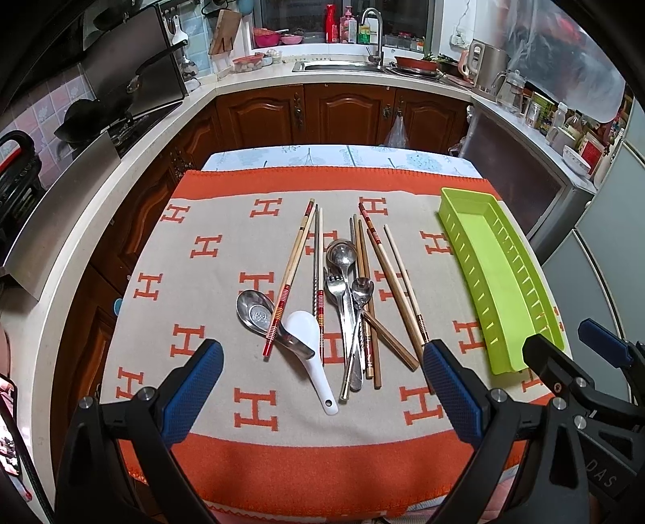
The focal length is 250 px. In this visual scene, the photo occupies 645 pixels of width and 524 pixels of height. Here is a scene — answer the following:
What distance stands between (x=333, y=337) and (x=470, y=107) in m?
1.15

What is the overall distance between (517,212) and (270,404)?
3.040 feet

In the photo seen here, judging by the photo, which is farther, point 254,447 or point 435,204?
point 435,204

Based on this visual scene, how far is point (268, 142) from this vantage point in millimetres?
956

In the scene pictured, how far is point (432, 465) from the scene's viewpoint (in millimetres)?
180

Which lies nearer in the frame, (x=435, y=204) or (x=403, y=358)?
(x=403, y=358)

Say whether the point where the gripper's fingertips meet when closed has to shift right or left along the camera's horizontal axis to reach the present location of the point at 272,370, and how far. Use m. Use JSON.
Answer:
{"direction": "left", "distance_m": 0.052}

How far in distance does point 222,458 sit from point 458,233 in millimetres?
420

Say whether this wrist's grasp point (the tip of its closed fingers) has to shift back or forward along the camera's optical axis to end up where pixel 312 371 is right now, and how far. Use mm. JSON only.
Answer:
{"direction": "forward", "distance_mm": 108}

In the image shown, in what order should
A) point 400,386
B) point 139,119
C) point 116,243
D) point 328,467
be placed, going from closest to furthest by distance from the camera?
point 328,467
point 400,386
point 116,243
point 139,119

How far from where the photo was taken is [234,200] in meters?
0.41

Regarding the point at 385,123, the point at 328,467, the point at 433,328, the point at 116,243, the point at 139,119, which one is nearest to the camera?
the point at 328,467

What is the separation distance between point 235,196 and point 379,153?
1.106ft

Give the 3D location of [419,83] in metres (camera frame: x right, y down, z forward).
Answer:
(0.398, -0.772, 0.730)

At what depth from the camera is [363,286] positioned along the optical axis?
0.952 feet

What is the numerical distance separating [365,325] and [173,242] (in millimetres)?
323

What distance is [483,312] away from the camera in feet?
0.87

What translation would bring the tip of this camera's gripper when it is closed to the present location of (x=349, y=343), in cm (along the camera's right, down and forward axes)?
(3.1, 4.2, 13.1)

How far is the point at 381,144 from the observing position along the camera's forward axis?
992mm

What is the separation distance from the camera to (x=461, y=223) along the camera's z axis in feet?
1.03

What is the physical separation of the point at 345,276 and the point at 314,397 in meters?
0.15

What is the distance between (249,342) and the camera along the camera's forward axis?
26.7 cm

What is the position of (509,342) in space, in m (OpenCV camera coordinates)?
(0.252, 0.092, 0.252)

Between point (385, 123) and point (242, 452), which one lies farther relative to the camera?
point (385, 123)

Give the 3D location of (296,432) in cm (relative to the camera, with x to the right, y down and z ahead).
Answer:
(-2.4, 15.9, 21.1)

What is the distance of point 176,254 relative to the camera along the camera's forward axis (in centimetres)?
34.2

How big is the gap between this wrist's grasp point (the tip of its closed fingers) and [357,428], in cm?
15.1
